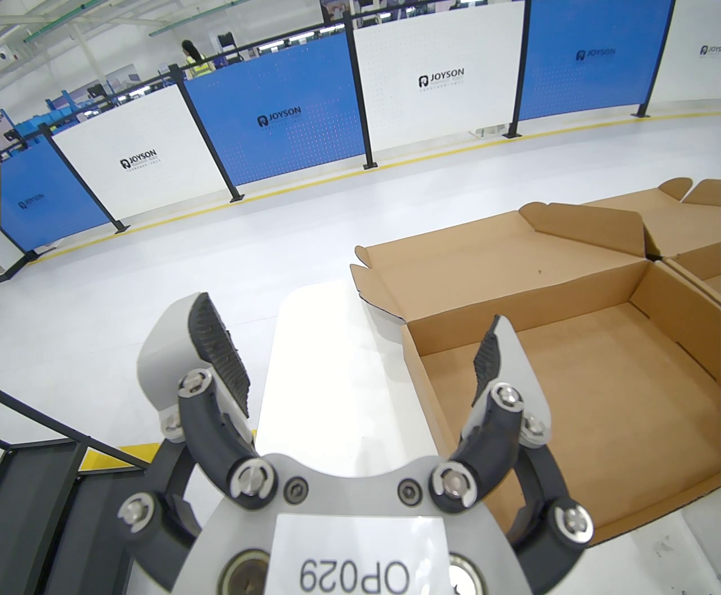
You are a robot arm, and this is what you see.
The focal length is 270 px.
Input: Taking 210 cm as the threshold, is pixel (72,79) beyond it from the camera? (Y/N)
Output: Y
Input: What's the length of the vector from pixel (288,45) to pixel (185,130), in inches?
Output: 46.3 in
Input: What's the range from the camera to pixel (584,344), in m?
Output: 0.305 m
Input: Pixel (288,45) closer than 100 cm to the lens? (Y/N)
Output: N
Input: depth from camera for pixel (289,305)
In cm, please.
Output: 44.7 cm
